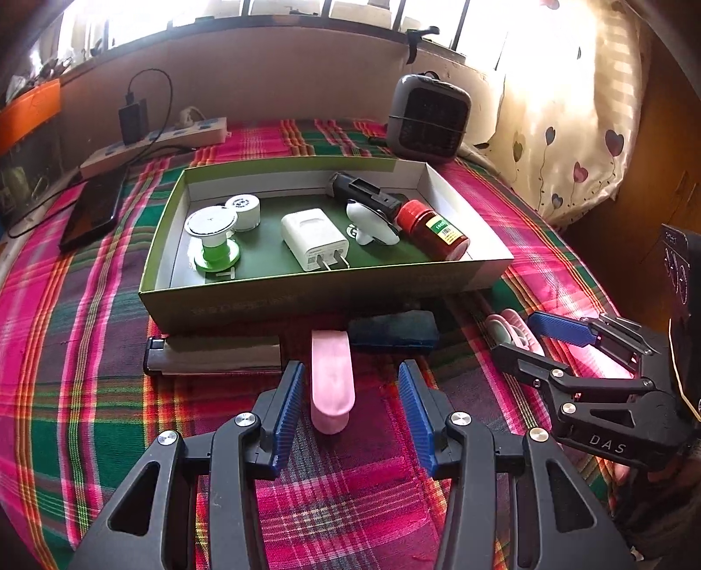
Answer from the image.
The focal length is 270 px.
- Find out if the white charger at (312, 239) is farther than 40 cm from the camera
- no
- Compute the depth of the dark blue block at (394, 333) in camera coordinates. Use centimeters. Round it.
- The distance between the lens and the dark blue block at (394, 333) is 14 cm.
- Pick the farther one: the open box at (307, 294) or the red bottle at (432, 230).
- Of the open box at (307, 294) and the red bottle at (432, 230), the more distant from the viewpoint is the red bottle.
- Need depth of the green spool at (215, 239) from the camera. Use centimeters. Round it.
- The z-distance from the camera to the green spool at (215, 239) is 15 cm.
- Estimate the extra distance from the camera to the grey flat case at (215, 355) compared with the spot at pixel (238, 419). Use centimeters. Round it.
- Along the depth axis, the grey flat case at (215, 355) lies beyond the spot at pixel (238, 419) by 5 cm.
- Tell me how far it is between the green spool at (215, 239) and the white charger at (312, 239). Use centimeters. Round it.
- distance from the green spool at (215, 239) to the white charger at (312, 239) is roughly 6 cm
